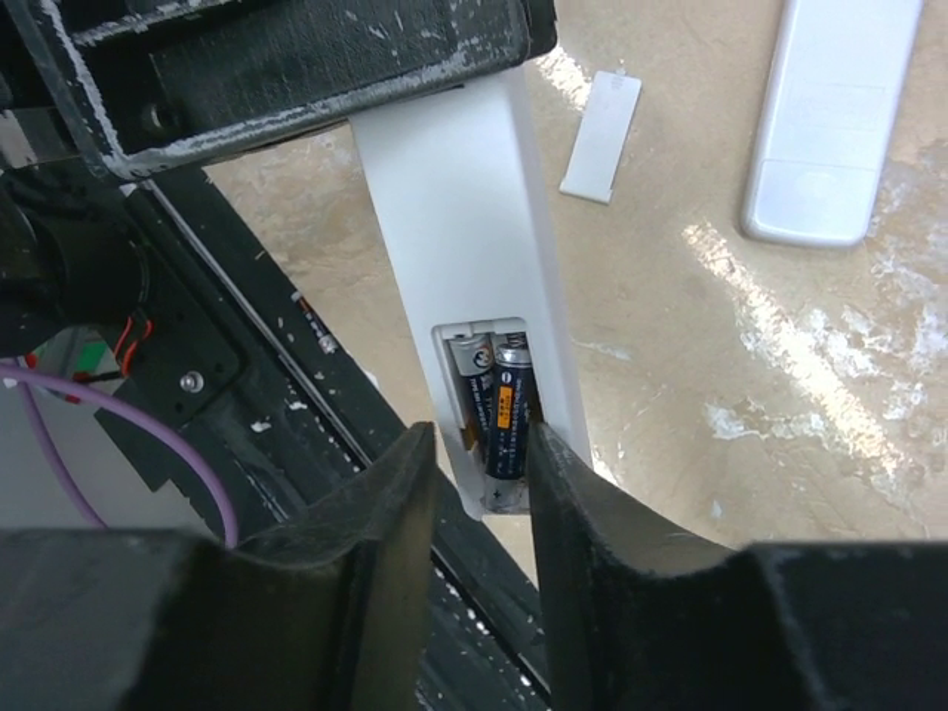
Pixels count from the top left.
The horizontal offset in the image from the tool tip to the white bar-shaped plastic remote control at (845,51) is 15.8 cm to the right.
Only counting the approach direction, the white bar-shaped plastic remote control at (845,51) is forward of the fingertip plane by 18.4 cm.
